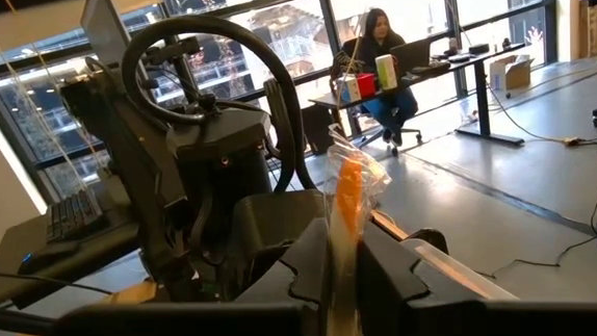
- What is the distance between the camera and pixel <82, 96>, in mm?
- Roughly 373 mm from the viewpoint.
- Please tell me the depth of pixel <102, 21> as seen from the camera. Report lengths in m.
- The camera is 0.899 m from pixel <102, 21>.
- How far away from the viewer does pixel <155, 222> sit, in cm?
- 52.3 cm or so.
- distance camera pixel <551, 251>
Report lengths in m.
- 1.572 m, roughly.
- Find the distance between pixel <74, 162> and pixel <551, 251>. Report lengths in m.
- 3.679 m or so.
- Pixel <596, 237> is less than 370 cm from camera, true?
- yes
